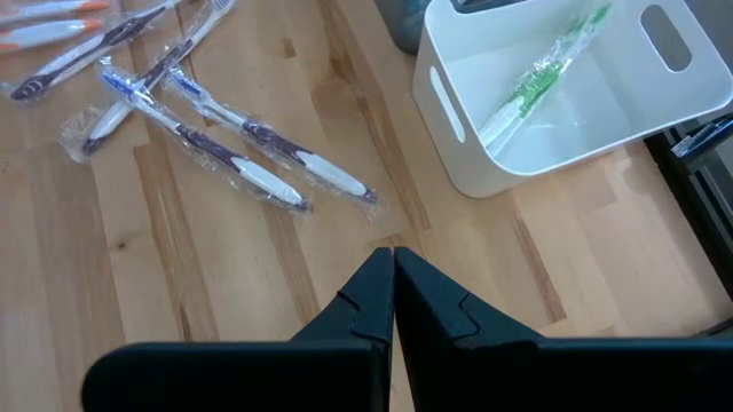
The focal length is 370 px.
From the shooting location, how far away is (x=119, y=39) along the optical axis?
0.994 ft

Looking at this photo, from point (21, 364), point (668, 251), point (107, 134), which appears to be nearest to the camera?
point (21, 364)

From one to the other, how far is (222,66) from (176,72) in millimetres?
36

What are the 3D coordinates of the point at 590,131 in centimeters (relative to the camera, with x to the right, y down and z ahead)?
(19.8, -6.2, 32.2)

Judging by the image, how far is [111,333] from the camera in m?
0.251

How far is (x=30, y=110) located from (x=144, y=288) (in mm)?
169

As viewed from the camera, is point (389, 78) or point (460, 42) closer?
point (460, 42)

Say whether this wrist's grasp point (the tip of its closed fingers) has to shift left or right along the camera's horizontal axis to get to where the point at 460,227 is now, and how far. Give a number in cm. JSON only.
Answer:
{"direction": "right", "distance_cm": 6.6}

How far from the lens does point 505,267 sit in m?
0.289

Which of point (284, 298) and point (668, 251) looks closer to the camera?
point (284, 298)

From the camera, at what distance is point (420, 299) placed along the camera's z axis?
76 mm

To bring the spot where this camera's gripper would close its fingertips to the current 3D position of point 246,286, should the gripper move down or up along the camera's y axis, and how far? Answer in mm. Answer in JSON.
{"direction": "down", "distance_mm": 42}

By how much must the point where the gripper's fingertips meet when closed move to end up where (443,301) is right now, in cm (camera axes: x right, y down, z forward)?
(0.5, 0.1, -3.8)

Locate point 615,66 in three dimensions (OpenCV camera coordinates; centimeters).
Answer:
(22.0, -11.8, 32.1)

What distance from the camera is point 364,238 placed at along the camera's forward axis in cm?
28.4

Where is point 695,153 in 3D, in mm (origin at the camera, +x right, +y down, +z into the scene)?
(276, -40, 305)

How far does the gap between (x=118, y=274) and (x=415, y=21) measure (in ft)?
0.975

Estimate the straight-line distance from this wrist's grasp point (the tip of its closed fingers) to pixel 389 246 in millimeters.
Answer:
176

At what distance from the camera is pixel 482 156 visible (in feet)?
0.764

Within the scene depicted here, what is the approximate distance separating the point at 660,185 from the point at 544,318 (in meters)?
0.163

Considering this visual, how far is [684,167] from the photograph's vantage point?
305 millimetres

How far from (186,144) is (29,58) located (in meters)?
0.147

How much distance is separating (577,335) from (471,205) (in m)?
0.126

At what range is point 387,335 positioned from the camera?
2.37 inches

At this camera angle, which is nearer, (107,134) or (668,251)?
(107,134)

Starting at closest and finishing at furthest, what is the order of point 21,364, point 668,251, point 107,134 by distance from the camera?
point 21,364
point 107,134
point 668,251

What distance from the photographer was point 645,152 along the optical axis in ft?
1.072
